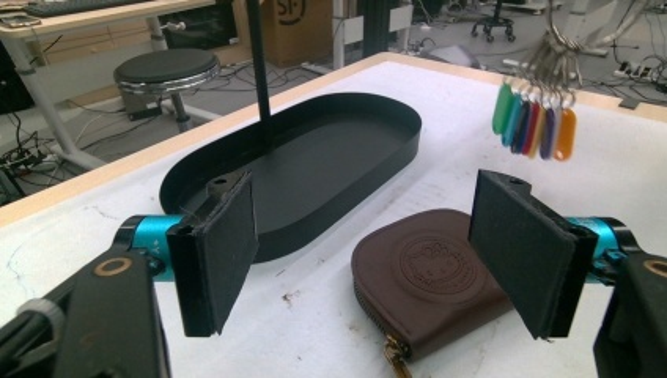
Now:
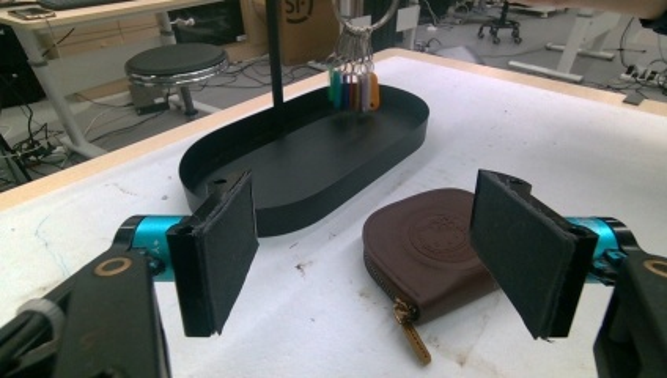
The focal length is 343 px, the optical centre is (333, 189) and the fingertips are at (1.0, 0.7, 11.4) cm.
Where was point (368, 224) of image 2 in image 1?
[359, 249]
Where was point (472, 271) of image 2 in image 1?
[466, 305]
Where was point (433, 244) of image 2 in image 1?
[425, 274]
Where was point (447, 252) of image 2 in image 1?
[440, 283]
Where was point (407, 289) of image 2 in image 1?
[398, 325]
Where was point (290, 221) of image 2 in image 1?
[278, 245]
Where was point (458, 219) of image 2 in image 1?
[452, 244]
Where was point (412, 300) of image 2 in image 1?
[404, 338]
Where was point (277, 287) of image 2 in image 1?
[263, 321]
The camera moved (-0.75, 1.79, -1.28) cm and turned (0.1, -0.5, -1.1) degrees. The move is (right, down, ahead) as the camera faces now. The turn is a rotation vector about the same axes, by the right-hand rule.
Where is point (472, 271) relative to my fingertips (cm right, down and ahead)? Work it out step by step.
Match in image 1: (466, 305)
Lens distortion: small
Corrected for the turn = (466, 305) rotated by (-0.1, 0.5, 1.1) degrees = (467, 309)
Disparity in y = 309 - 271 = 38 px
Pixels from centre = 309 - 189 = 120 px
Depth = (focal length * move down - pixels from centre * move ahead) / disparity = (343 * 1.79 - 120 * (-1.28)) / 38 = (613.97 - (-153.6)) / 38 = 767.57 / 38 = 20.2 cm
Right of the camera = (x - centre x) * depth / focal length = (472 - 333) * 20.2 / 343 = 8.2 cm
Down from the camera = (y - centre y) * depth / focal length = (271 - 189) * 20.2 / 343 = 4.8 cm
From the fingertips = (right, down, depth) - fingertips = (8.2, 4.8, 20.2) - (1.0, 0.7, 11.4) = (7.2, 4.1, 8.8) cm
If I closed now, would that point be between the fingertips? no
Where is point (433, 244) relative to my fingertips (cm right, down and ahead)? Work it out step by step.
Match in image 1: (425, 274)
Lens distortion: small
Corrected for the turn = (425, 274) rotated by (-0.1, 0.5, 1.1) degrees = (427, 277)
Disparity in y = 277 - 244 = 33 px
Pixels from centre = 277 - 189 = 88 px
Depth = (focal length * move down - pixels from centre * move ahead) / disparity = (343 * 1.79 - 88 * (-1.28)) / 33 = (613.97 - (-112.64)) / 33 = 726.61 / 33 = 22.0 cm
Right of the camera = (x - centre x) * depth / focal length = (433 - 333) * 22.0 / 343 = 6.4 cm
Down from the camera = (y - centre y) * depth / focal length = (244 - 189) * 22.0 / 343 = 3.5 cm
From the fingertips = (right, down, depth) - fingertips = (6.4, 3.5, 22.0) - (1.0, 0.7, 11.4) = (5.4, 2.8, 10.6) cm
If I closed now, would that point be between the fingertips? no
